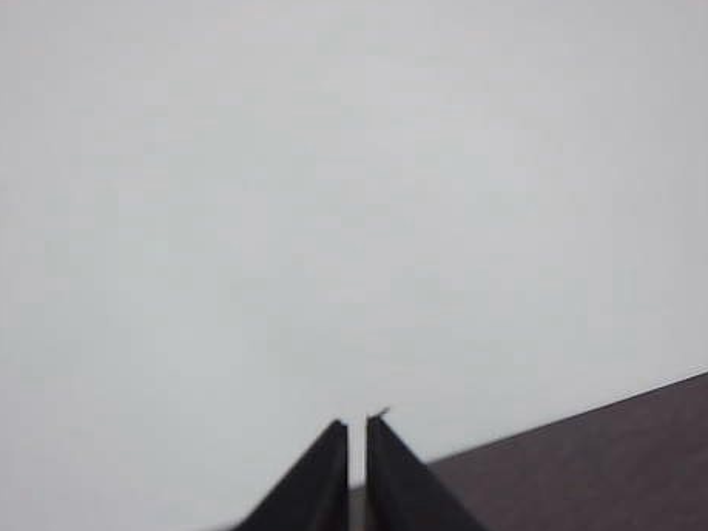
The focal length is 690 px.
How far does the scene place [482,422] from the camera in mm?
771

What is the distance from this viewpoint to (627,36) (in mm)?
704

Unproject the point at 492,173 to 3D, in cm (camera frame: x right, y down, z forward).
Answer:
(14.6, -9.6, 73.2)

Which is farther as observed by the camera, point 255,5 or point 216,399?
point 216,399

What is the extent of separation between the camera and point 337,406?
78.4 centimetres

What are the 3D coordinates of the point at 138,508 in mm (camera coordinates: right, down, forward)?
(-253, 285, 814)

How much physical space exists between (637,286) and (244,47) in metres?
0.48

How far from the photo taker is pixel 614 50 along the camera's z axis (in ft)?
2.32

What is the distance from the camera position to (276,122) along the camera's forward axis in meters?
0.74

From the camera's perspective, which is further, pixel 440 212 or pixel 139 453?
pixel 139 453

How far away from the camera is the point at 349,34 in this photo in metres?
0.72

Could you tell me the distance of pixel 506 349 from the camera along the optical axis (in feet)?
2.48

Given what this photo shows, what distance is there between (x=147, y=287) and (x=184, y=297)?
0.04m

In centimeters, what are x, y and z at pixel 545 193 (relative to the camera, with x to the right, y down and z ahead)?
(20.0, -7.5, 73.1)

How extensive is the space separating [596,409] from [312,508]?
2.401ft

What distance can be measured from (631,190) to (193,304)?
1.594ft

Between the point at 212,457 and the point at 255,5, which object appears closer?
the point at 255,5

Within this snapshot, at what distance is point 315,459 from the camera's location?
103 mm

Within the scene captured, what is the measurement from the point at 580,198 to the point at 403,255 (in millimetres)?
194

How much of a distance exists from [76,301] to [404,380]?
380 mm

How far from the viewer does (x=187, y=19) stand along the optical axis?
2.410ft
